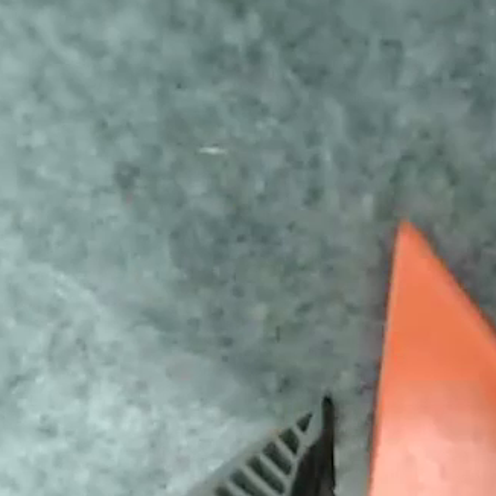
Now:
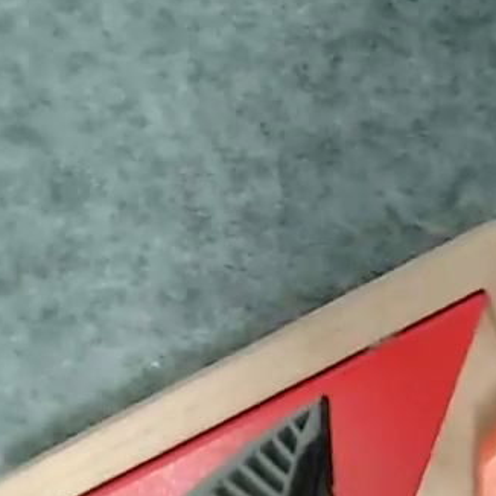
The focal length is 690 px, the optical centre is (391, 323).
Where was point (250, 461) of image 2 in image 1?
on the gripper
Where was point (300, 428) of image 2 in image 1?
on the gripper
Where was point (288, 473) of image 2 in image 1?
on the gripper
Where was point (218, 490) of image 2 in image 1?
on the gripper
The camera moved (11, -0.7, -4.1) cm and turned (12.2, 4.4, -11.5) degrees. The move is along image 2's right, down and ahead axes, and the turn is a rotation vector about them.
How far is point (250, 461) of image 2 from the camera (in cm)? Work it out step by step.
In image 1: it moves with the camera, so can't triangulate
Depth by eye ~ 10.3 cm
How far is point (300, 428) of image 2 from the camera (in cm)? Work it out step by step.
In image 1: it moves with the camera, so can't triangulate
Depth by eye ~ 11.2 cm
